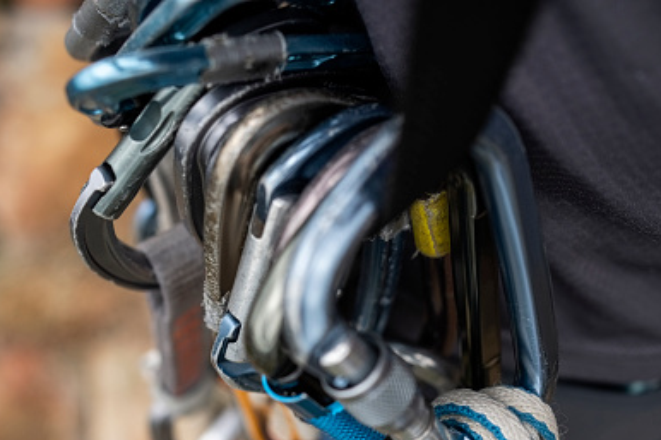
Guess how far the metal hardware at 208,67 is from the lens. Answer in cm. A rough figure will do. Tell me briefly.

Roughly 34 centimeters.

